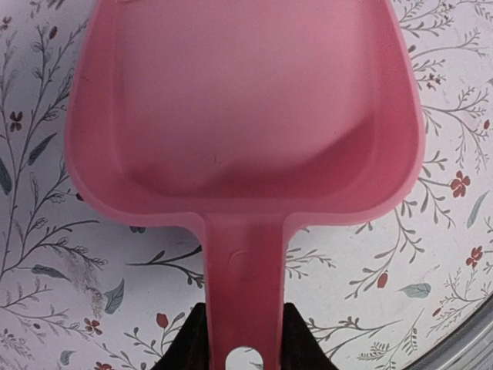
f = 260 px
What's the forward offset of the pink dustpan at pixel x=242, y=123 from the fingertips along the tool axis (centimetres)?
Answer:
about 5.0 centimeters
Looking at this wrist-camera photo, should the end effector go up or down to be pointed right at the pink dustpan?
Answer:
up
